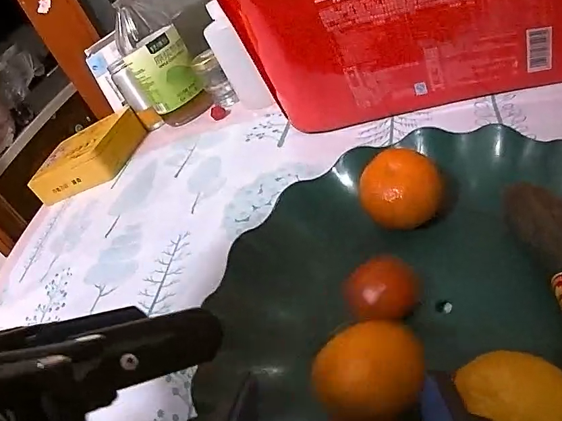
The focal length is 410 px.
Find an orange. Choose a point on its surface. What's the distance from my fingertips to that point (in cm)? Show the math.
Where the fingertips would meet: pixel (342, 386), depth ≈ 12.9 cm
Orange: pixel (399, 181), depth ≈ 20.6 cm
Ahead = object depth − fingertip depth = 20.6 − 12.9 = 7.7 cm
Right of the fingertips ≈ 3.0 cm
Down from the fingertips ≈ -8.3 cm
Distance = √(ahead² + right² + down²) = √(7.7² + 3.0² + (-8.3)²) = 11.7 cm
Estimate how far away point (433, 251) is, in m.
0.21
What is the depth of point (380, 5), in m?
0.23
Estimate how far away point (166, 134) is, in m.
0.46
